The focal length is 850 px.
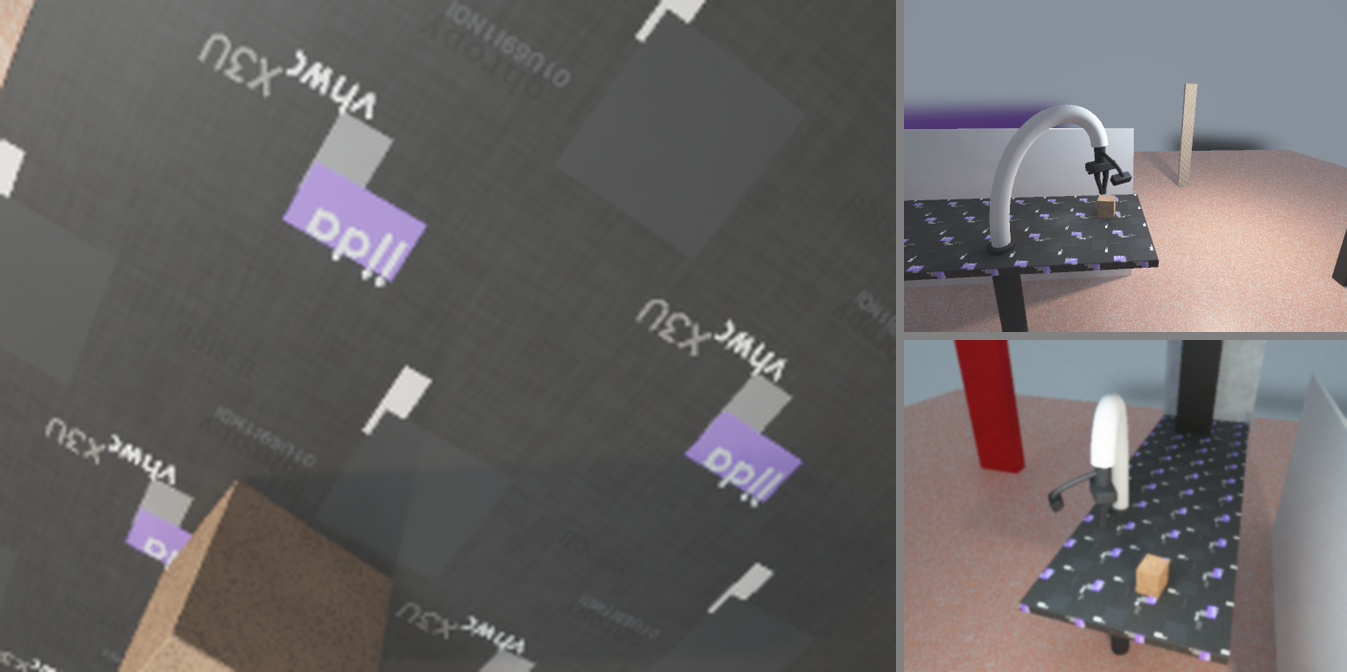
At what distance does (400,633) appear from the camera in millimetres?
337

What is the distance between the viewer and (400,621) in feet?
1.096

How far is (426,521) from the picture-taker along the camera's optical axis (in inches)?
12.20

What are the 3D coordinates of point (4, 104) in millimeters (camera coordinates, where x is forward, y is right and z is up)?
(249, -145, 79)

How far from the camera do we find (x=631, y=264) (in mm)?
260

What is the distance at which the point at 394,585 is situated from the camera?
0.325 m

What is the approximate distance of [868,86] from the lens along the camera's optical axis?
0.749 ft

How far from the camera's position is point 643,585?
0.317 meters

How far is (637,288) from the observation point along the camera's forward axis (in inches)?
10.38

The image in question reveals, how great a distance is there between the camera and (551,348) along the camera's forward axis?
0.902 feet
